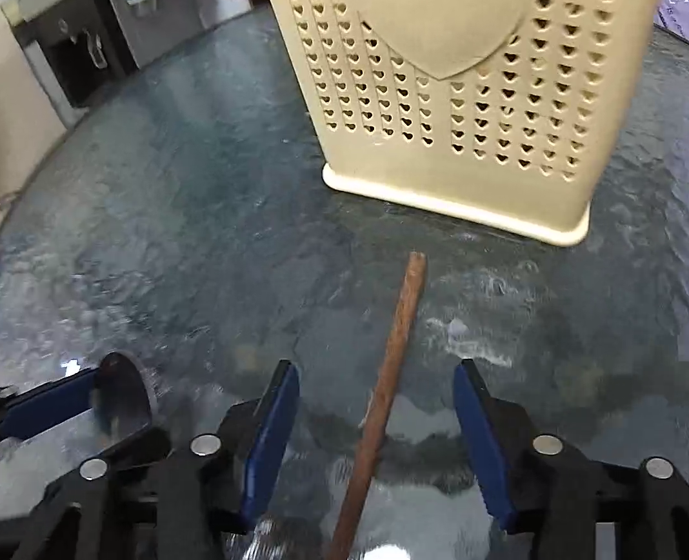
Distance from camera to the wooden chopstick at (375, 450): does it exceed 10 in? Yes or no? no
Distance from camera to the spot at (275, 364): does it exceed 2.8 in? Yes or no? yes
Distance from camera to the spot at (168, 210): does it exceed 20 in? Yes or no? no
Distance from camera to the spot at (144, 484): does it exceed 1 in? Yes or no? yes
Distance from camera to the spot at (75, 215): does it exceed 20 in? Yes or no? no
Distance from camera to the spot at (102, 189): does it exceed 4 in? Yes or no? yes
